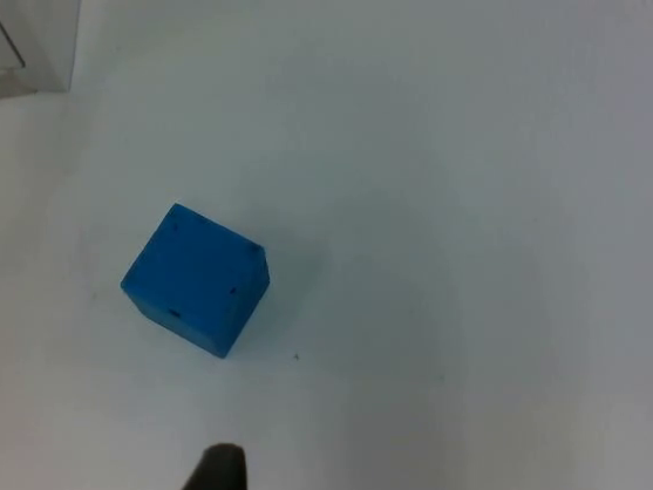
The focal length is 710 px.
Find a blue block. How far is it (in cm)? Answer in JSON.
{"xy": [198, 280], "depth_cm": 32.5}
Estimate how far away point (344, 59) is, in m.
0.421
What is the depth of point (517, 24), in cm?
42.2
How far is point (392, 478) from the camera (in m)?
0.339
